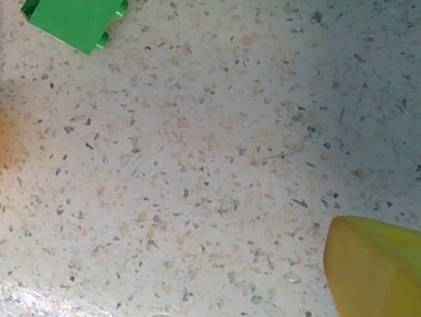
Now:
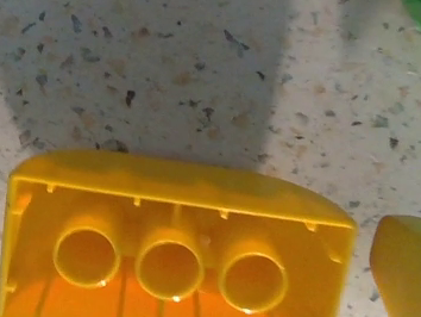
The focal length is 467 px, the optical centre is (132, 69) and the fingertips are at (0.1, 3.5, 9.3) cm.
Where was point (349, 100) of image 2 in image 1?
[29, 69]
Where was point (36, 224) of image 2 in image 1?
out of view
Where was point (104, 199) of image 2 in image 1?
out of view
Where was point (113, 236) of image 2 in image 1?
out of view
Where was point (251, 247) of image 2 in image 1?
out of view
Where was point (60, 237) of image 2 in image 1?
out of view
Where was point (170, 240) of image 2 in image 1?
out of view
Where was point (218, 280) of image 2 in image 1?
out of view
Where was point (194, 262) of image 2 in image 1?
out of view
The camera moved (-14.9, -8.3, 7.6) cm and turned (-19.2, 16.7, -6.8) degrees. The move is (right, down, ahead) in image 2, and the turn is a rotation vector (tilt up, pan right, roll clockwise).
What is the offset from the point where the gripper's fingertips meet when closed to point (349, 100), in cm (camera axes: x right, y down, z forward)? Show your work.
In image 1: (29, 69)
Lens distortion: small
With the camera's turn undone = (29, 69) rotated by (19.2, -16.7, 6.8) degrees = (-131, -129)
Parallax in x = -131 - 349 = -480 px
Pixels from centre = -131 - 132 = -263 px
Depth = (focal length * move right - pixels from centre * move ahead) / parallax = (467 * (-14.9) - (-263) * 7.6) / (-480) = (-6958.3 - (-1998.8)) / (-480) = -4959.5 / (-480) = 10.3 cm
Right of the camera = (x - centre x) * depth / focal length = (349 - 132) * 10.3 / 467 = 4.8 cm
Down from the camera = (y - centre y) * depth / focal length = (100 - 69) * 10.3 / 467 = 0.7 cm
From the fingertips = (right, down, depth) - fingertips = (4.8, 0.7, 10.3) - (0.1, 3.5, 9.3) = (4.7, -2.8, 1.0) cm
If I closed now, would that point be between the fingertips? no
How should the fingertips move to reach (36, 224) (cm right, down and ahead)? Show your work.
In image 1: out of view, so can't triangulate
Estimated depth ≈ 9.1 cm
Right of the camera = (x - centre x) * depth / focal length = (36 - 132) * 9.1 / 467 = -1.9 cm
Down from the camera = (y - centre y) * depth / focal length = (224 - 69) * 9.1 / 467 = 3.0 cm
From the fingertips = (right, down, depth) - fingertips = (-1.9, 3.0, 9.1) - (0.1, 3.5, 9.3) = (-2.0, -0.5, -0.2) cm
If I closed now, would that point be between the fingertips? maybe
